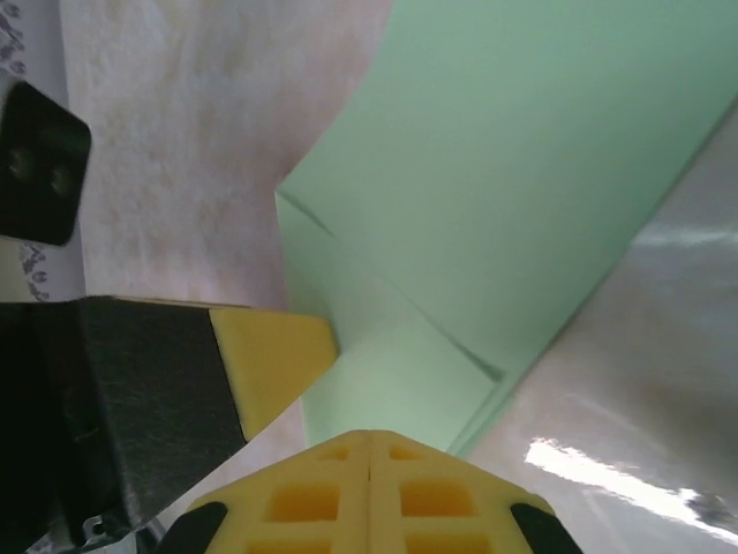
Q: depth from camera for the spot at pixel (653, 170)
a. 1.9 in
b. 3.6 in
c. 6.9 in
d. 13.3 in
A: b.
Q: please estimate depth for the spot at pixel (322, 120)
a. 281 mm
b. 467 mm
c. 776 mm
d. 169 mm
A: d.
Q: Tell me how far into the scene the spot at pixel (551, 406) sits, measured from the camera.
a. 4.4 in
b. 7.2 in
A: a.
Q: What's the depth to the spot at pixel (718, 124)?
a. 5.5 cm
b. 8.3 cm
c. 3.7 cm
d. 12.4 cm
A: b.
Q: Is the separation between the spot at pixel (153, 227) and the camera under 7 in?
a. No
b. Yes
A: a.
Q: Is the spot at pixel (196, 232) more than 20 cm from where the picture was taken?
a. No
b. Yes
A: b.
